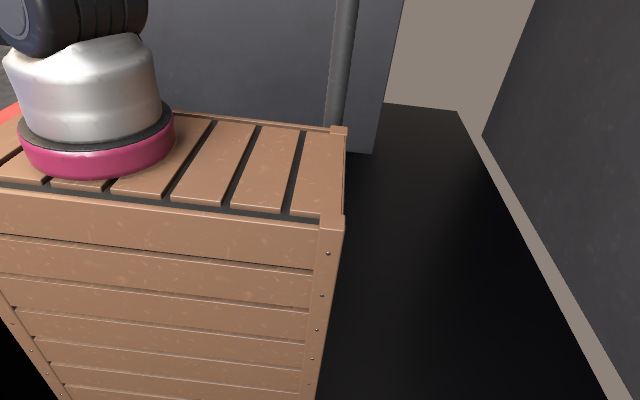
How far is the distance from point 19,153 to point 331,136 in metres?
0.421

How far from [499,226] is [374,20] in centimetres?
117.7

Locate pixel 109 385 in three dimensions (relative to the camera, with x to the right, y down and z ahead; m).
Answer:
(-0.388, 0.342, 0.692)

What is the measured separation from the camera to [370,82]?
200.8 centimetres

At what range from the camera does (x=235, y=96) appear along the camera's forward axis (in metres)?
2.111

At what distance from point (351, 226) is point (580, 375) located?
3.234 ft

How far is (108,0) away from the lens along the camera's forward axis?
1.267 feet

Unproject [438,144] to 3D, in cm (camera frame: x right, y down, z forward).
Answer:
(78.0, -36.5, 247.1)

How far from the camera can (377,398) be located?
112.7 centimetres

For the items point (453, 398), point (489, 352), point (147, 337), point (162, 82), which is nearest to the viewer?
point (147, 337)

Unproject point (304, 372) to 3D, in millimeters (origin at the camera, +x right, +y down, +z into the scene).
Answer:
(-25, 280, 610)

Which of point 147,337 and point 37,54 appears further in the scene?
point 147,337

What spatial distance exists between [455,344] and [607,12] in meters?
1.453

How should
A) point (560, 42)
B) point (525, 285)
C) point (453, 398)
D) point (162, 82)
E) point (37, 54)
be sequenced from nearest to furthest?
point (37, 54) < point (453, 398) < point (525, 285) < point (560, 42) < point (162, 82)

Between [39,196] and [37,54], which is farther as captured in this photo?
[39,196]

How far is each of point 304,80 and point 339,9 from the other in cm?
147.5

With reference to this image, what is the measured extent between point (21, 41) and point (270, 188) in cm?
29.4

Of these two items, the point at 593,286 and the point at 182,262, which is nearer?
the point at 182,262

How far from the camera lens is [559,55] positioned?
181.1cm

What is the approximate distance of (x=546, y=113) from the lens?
186.2 cm

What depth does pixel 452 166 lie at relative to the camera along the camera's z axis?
2261 mm

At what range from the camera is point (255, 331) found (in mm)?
553

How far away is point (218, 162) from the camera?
507 millimetres
